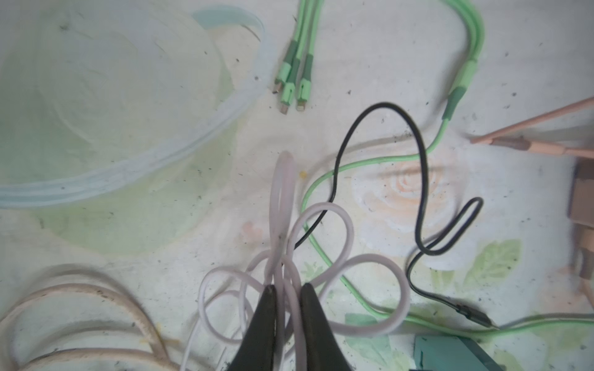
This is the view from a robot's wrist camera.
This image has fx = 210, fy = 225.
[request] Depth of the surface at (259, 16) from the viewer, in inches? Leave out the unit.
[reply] 6.3
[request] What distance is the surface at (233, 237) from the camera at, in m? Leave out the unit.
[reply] 0.169
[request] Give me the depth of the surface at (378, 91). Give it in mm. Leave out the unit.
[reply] 161
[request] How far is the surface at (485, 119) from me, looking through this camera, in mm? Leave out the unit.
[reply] 161
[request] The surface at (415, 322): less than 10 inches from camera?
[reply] yes
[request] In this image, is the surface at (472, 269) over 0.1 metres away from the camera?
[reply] yes
